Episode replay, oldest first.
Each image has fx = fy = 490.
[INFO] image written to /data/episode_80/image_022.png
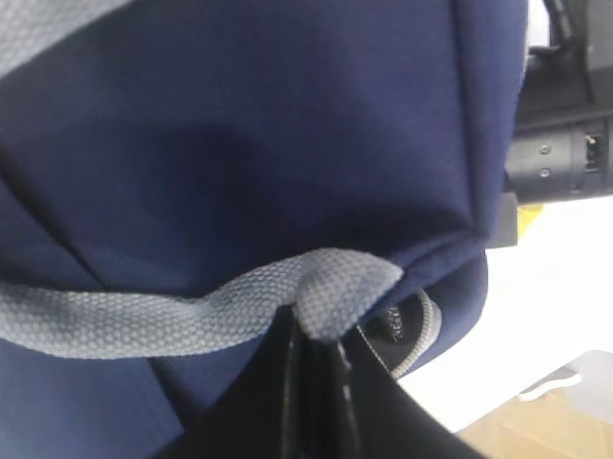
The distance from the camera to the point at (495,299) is 389 mm.
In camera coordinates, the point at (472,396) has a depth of 385 mm.
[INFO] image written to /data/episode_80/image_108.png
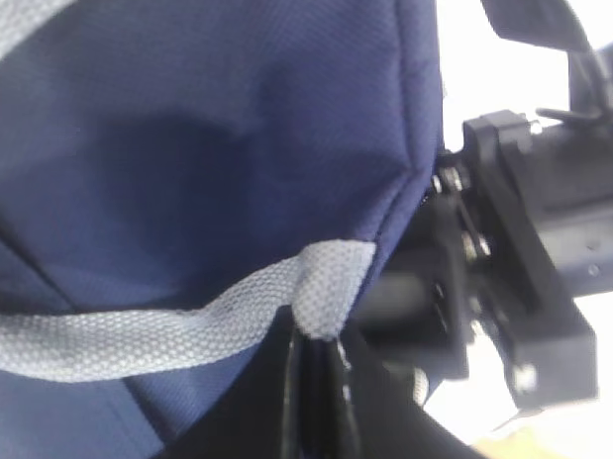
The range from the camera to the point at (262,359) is 91 mm.
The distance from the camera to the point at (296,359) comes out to 93 mm.
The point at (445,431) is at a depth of 70 mm.
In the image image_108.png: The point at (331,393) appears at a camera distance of 88 mm.
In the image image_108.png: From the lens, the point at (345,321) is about 106 mm away.
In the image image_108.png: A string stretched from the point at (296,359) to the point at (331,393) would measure 9 mm.
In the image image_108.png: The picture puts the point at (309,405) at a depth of 96 mm.
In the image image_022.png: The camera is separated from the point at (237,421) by 72 mm.
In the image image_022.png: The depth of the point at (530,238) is 402 mm.
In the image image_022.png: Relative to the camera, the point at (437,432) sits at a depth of 70 mm.
